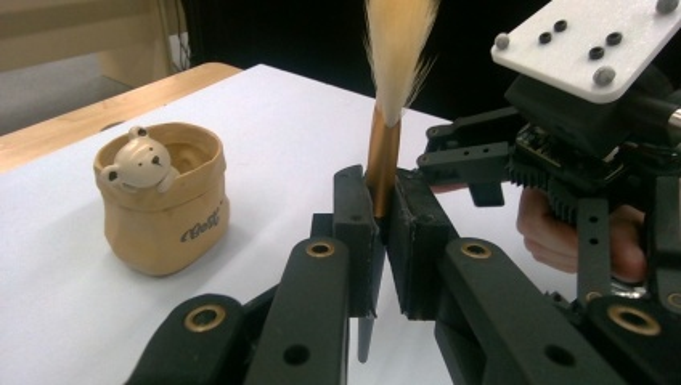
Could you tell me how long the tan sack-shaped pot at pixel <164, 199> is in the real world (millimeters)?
About 103 millimeters
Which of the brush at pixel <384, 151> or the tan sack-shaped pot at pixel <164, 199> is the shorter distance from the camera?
The brush
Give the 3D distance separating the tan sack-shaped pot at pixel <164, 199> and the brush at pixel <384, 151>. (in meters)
About 0.161 meters
